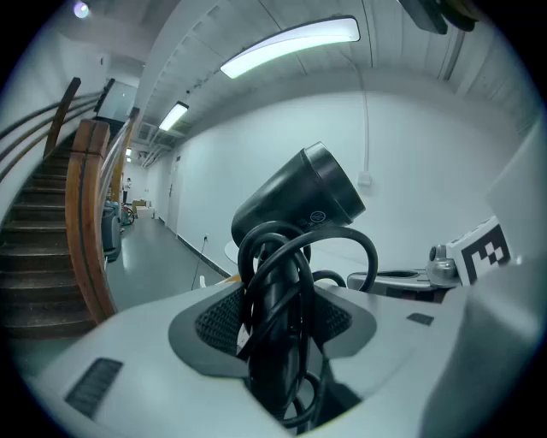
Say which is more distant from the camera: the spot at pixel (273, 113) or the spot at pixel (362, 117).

the spot at pixel (273, 113)

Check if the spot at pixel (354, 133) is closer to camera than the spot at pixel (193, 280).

yes

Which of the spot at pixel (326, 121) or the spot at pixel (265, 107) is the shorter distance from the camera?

the spot at pixel (326, 121)

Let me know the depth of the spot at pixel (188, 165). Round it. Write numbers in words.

two hundred thirty centimetres

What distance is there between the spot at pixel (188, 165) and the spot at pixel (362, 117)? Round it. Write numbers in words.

two hundred ninety-six centimetres

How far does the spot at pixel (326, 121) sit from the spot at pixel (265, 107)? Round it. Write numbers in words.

eighty-seven centimetres

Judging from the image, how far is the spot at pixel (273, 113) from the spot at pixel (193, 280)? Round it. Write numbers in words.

two hundred twenty-five centimetres

